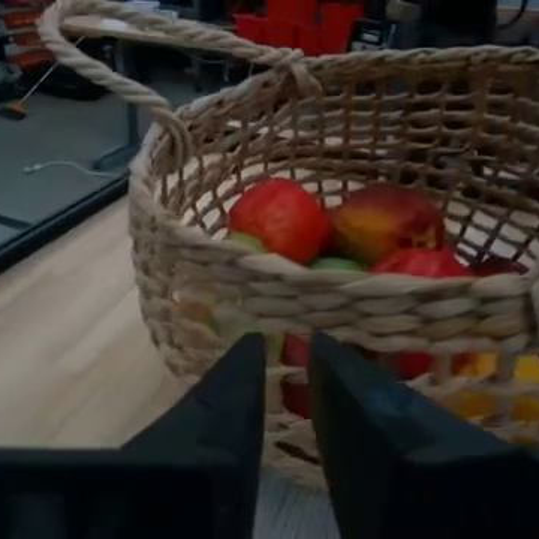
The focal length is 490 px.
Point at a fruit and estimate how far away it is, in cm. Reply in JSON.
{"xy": [279, 214], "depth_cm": 34.3}
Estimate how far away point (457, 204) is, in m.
0.406
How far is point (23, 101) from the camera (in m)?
4.336
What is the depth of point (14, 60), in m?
4.348
